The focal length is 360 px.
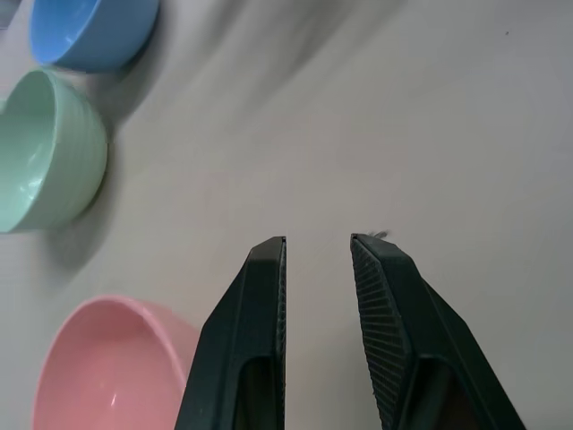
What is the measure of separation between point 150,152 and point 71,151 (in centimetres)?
5.6

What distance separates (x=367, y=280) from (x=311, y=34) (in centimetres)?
16.5

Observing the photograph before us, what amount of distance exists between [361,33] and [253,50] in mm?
74

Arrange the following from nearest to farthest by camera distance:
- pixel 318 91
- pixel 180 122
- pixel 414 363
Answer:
pixel 414 363, pixel 318 91, pixel 180 122

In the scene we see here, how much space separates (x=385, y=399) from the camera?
0.232ft

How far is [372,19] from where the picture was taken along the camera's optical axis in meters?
0.177

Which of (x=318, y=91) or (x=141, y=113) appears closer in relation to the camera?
(x=318, y=91)

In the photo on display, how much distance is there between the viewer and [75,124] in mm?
262

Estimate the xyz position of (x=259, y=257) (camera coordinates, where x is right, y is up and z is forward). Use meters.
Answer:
(-0.006, -0.009, 0.079)

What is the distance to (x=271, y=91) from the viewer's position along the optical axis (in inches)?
8.24

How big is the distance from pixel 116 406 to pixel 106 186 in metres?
0.174

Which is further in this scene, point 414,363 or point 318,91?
point 318,91

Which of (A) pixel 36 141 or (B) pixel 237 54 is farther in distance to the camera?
(A) pixel 36 141

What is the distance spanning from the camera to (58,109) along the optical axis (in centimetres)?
25.6

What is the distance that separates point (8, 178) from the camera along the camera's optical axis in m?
0.307

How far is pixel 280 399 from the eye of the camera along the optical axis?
0.209 ft

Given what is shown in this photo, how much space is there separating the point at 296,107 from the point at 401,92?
0.193 ft

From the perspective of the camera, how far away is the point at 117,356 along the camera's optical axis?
23.1 centimetres

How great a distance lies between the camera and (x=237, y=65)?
229mm

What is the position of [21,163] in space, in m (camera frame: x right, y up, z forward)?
(-0.235, 0.047, 0.309)

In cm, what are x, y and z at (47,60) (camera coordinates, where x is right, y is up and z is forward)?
(-19.0, 12.4, 27.6)

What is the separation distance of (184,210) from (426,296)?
7.79 inches

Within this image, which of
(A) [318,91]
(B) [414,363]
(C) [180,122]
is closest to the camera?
(B) [414,363]
